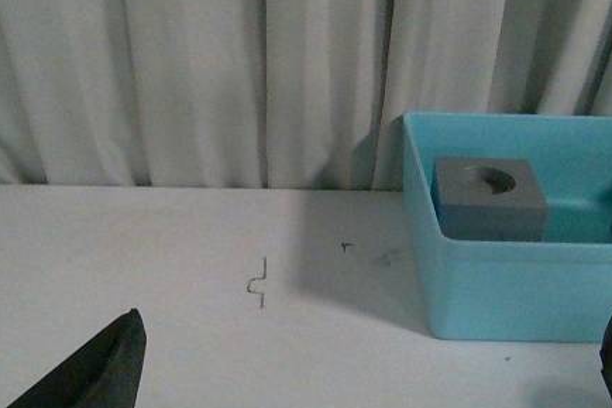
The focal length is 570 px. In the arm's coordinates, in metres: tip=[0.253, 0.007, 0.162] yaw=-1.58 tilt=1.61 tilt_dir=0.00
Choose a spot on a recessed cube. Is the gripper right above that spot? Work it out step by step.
Recessed cube: at (488, 199)
Going straight down, the gripper lands: below the image
Offset right in the image ≈ 0.149 m
Offset up in the image ≈ 0.349 m
Image right, in the arm's axes = (cos(yaw), sin(yaw)) = (cos(-1.58), sin(-1.58)) = (-0.009, -1.000)
Image up, in the arm's axes = (-sin(yaw), cos(yaw)) = (1.000, -0.009)
Move = offset right × image right + offset up × image up = 0.149 × (-0.009, -1.000) + 0.349 × (1.000, -0.009) = (0.348, -0.152) m
New position = tip + move = (0.253, 0.007) + (0.348, -0.152) = (0.601, -0.145) m
Distance to move = √(0.348² + (-0.152)²) = 0.380 m
Lined up (within 0.02 m)? 0.380 ≥ 0.02, so no
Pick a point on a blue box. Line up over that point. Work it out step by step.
Blue box: at (482, 301)
Going straight down, the gripper lands: below the image
Offset right in the image ≈ 0.130 m
Offset up in the image ≈ 0.266 m
Image right, in the arm's axes = (cos(yaw), sin(yaw)) = (cos(-1.58), sin(-1.58)) = (-0.009, -1.000)
Image up, in the arm's axes = (-sin(yaw), cos(yaw)) = (1.000, -0.009)
Move = offset right × image right + offset up × image up = 0.130 × (-0.009, -1.000) + 0.266 × (1.000, -0.009) = (0.265, -0.132) m
New position = tip + move = (0.253, 0.007) + (0.265, -0.132) = (0.518, -0.125) m
Distance to move = √(0.265² + (-0.132)²) = 0.296 m
Lined up to begin with (within 0.02 m)? 0.296 ≥ 0.02, so no
